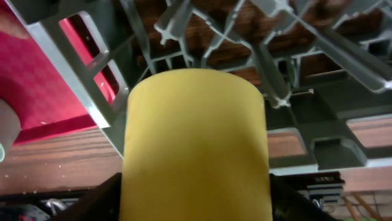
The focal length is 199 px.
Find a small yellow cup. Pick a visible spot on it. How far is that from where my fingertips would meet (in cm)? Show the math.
Where the fingertips would meet: pixel (193, 183), depth ≈ 9.5 cm
Small yellow cup: pixel (196, 141), depth ≈ 6.8 cm
Forward = object depth − fingertip depth = 6.8 − 9.5 = -2.7 cm
Right of the fingertips ≈ 0.1 cm
Down from the fingertips ≈ -2.4 cm
Straight-line distance = √(forward² + right² + down²) = √((-2.7)² + 0.1² + (-2.4)²) = 3.6 cm
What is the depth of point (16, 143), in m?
0.280
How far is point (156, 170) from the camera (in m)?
0.068
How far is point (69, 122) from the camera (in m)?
0.257
